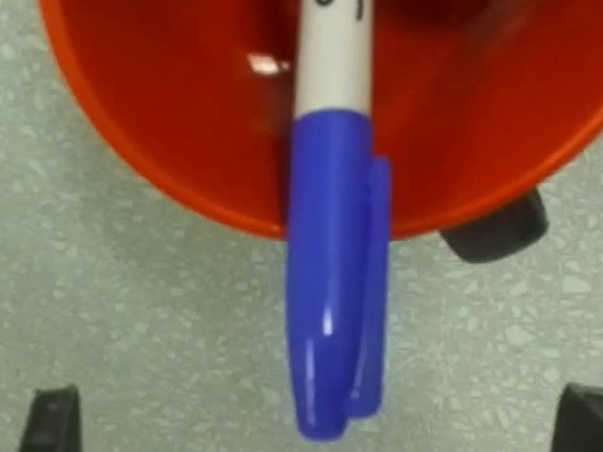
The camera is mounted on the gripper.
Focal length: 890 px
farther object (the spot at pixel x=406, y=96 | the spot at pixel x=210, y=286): The spot at pixel x=210, y=286.
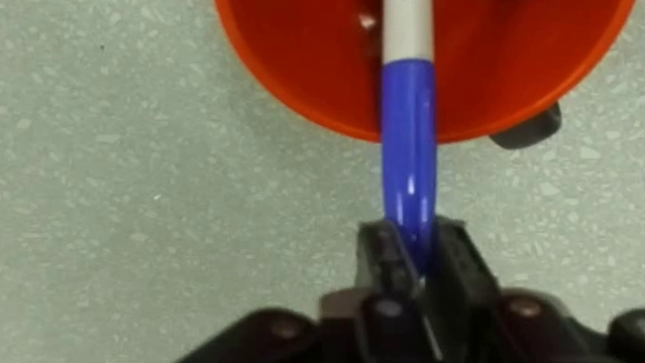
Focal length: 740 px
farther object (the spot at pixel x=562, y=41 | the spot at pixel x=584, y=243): The spot at pixel x=584, y=243.
